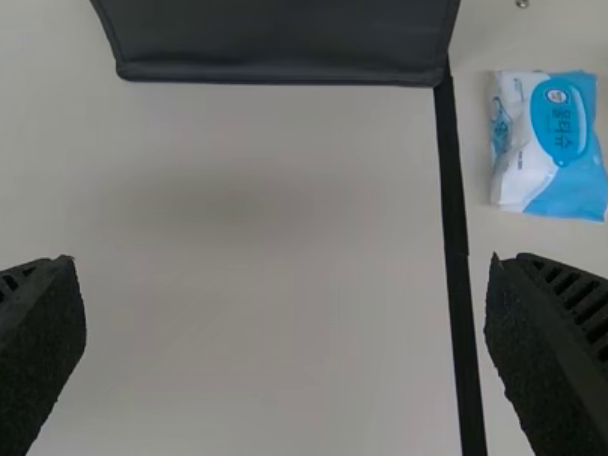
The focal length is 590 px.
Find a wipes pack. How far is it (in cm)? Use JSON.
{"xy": [548, 166], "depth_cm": 44.7}
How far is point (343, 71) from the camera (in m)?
0.525
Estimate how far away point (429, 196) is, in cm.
49.2
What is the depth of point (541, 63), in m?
0.555
